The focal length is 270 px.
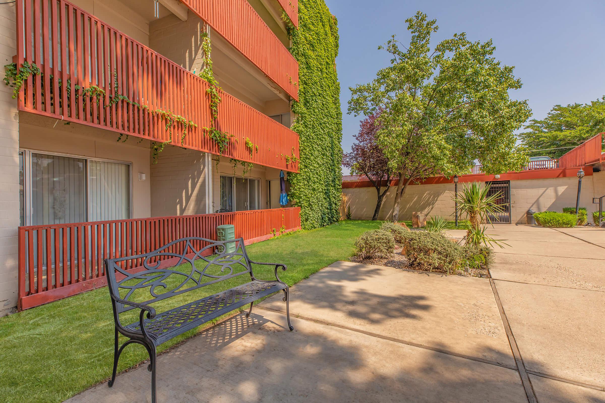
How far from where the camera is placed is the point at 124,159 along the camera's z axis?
23.1 feet

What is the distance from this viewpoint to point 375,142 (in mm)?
17266

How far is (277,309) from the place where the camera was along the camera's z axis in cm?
345

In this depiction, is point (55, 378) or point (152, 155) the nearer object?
point (55, 378)

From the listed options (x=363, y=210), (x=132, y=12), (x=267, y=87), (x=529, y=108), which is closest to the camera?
(x=132, y=12)

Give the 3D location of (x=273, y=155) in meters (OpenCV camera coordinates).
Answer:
(-1.10, -1.75, 10.11)

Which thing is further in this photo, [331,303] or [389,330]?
[331,303]

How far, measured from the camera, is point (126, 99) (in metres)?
4.95

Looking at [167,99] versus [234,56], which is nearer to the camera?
[167,99]

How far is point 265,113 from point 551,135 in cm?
3371

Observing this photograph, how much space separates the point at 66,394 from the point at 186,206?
5982 millimetres

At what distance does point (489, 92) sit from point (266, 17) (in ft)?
34.7

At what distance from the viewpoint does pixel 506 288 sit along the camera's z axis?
4145mm

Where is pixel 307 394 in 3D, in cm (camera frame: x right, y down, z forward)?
(3, 135, 188)

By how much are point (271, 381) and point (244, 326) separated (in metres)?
1.03

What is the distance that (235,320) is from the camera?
3125mm

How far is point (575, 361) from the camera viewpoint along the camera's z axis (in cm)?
223

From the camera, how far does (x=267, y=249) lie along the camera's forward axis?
749 centimetres

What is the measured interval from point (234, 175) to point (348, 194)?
11.2 meters

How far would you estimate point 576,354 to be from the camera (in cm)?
234

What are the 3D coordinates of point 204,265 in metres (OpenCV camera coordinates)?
(-2.14, 1.40, 5.91)

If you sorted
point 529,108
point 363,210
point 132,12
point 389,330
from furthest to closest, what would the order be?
1. point 363,210
2. point 529,108
3. point 132,12
4. point 389,330

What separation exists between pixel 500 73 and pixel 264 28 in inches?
482
